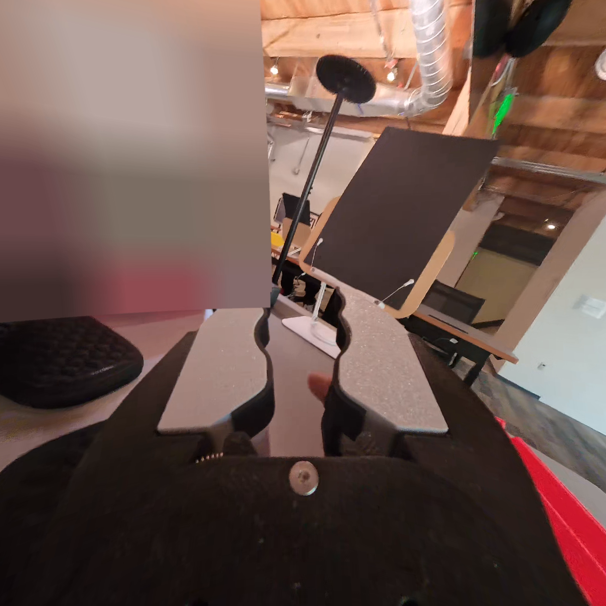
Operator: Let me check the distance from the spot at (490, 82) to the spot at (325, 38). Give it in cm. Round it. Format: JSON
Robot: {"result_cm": 211}
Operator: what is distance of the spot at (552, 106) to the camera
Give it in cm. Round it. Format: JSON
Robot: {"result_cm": 303}
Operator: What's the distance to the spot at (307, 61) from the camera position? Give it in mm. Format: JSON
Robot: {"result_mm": 3932}
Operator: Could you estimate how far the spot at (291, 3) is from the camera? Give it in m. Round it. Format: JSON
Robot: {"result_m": 3.21}
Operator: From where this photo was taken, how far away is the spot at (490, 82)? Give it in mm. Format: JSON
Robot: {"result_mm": 2293}
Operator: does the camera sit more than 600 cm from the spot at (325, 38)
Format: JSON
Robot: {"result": false}
